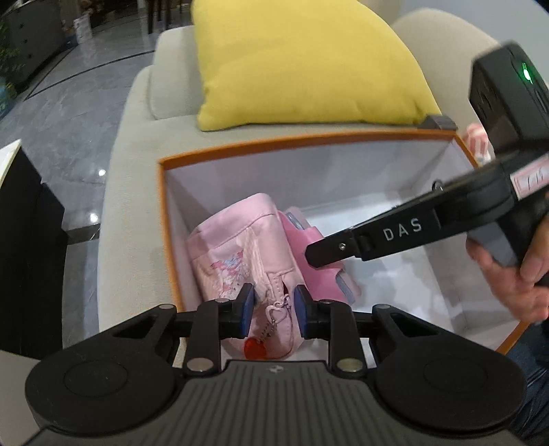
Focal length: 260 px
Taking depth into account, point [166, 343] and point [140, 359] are 20 mm apart.
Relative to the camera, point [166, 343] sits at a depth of 75 mm.
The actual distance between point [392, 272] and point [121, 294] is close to 294 mm.
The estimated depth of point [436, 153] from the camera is 226 mm.
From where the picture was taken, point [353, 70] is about 299 mm away.
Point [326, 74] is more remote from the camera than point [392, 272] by 55 mm.
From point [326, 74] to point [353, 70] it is 41 mm.
